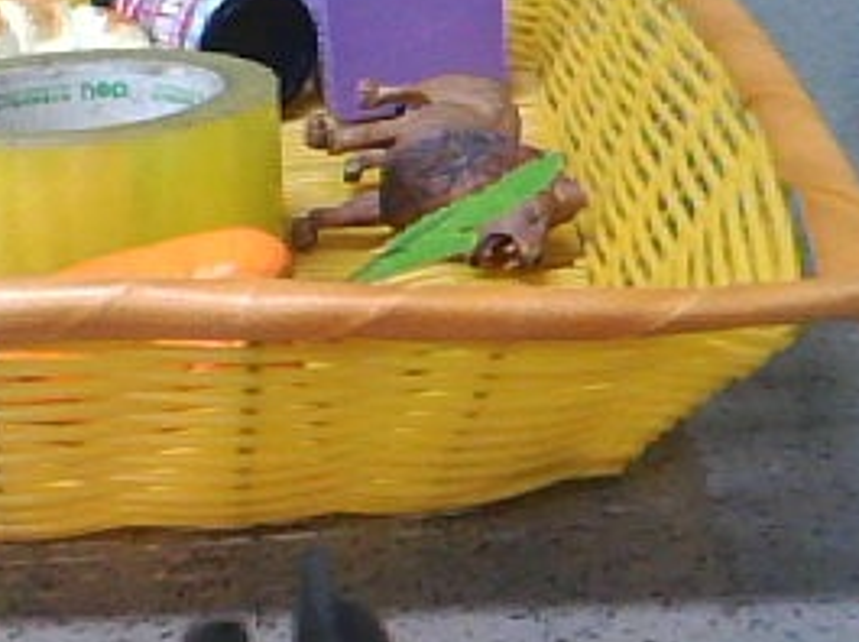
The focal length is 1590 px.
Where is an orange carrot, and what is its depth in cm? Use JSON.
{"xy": [170, 254], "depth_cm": 32.4}
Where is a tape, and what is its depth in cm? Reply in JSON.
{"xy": [72, 163], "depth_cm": 36.8}
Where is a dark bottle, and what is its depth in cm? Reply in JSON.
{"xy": [196, 4], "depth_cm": 52.8}
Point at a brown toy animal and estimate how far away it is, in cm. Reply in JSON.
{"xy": [445, 166], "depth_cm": 41.6}
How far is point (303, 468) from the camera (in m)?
0.30
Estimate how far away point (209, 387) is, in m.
0.28
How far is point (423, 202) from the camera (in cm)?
41.6
